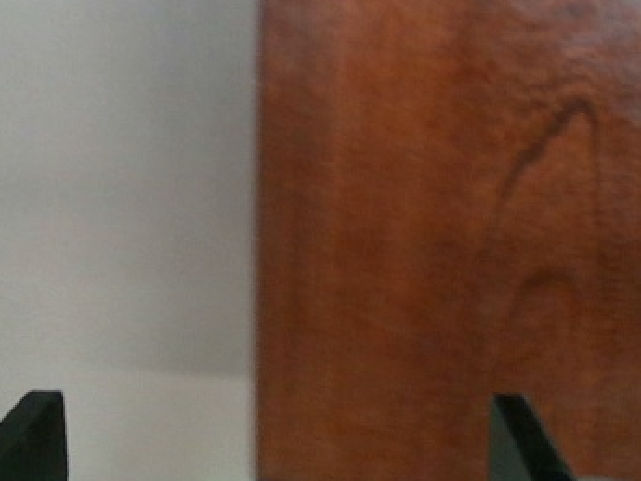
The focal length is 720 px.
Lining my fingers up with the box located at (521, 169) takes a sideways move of 0.108 metres right.
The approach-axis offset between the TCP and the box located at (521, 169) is 0.194 metres.
